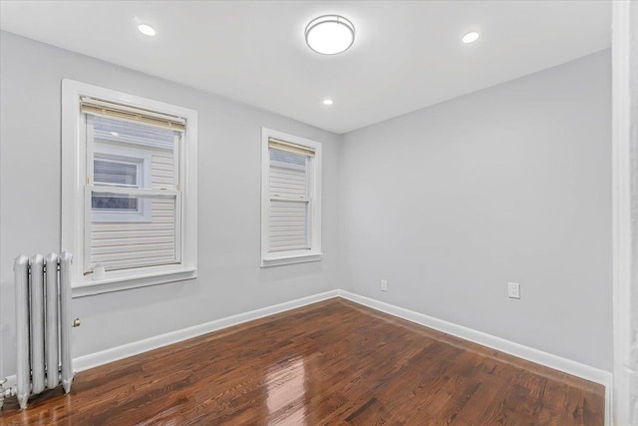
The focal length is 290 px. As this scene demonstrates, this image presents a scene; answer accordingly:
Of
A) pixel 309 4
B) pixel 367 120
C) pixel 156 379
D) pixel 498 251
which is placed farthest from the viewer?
pixel 367 120

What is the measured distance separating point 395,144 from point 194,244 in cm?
249

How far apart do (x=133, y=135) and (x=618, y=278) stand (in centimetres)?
310

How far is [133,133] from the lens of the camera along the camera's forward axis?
2588 mm

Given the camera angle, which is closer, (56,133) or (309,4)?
(309,4)

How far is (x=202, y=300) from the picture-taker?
287cm

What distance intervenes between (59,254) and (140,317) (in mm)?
786

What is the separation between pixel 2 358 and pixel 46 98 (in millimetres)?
1819

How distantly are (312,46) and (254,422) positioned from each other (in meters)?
2.46

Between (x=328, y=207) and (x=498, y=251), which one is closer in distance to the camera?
(x=498, y=251)

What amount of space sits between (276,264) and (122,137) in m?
1.98

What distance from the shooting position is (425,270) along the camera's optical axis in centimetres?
318

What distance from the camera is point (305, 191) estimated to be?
13.0 ft

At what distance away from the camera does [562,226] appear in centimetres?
230

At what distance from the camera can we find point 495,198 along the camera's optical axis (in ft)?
8.71

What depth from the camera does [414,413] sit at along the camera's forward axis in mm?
1810

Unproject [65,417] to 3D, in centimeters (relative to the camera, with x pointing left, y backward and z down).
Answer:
(152, -175, 122)

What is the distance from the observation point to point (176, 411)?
1809 mm

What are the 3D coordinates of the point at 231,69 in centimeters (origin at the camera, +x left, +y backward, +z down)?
(73, -246, -121)

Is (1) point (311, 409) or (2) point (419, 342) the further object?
(2) point (419, 342)

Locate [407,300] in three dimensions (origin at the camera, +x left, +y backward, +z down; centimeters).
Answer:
(-101, -335, 101)

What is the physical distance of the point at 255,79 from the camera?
263cm

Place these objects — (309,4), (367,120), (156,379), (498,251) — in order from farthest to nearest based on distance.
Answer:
(367,120)
(498,251)
(156,379)
(309,4)
